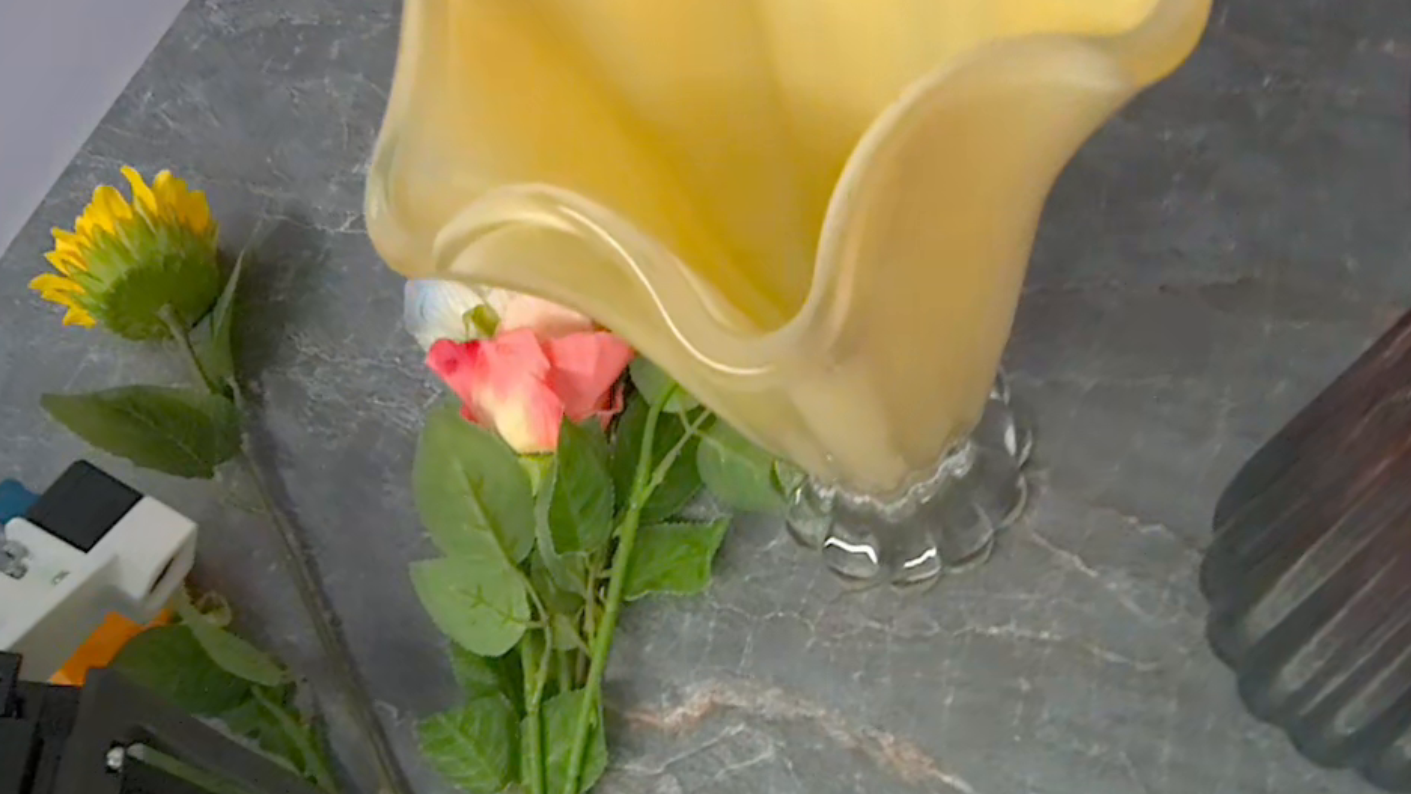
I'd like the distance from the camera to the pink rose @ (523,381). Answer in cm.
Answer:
I'd say 36.2 cm.
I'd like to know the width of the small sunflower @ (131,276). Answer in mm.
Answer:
82 mm or so.
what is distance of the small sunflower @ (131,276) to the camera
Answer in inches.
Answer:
It's 18.2 in away.
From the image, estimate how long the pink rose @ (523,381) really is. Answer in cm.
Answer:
That's around 6.2 cm.
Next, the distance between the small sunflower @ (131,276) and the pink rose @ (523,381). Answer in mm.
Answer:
Looks like 227 mm.
